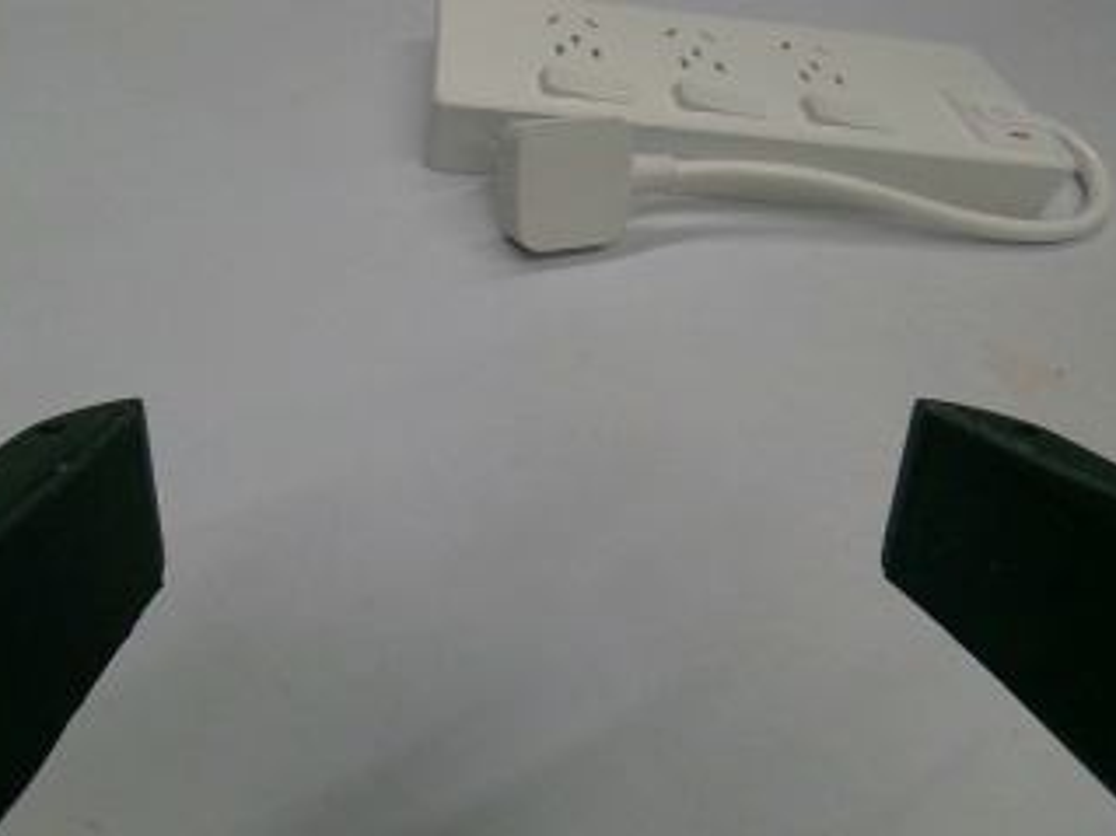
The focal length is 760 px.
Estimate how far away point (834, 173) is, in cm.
23.8
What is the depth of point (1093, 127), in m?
0.319
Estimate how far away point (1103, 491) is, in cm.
6.9
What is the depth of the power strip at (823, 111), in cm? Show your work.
Actual size ≈ 20.8 cm
Opposite edges: (437, 80), (1050, 130)
Apparent size = √((1050 − 437)² + (130 − 80)²) = 615 px
Distance = focal length × actual size / apparent size = 760 × 20.8 / 615 = 25.7 cm
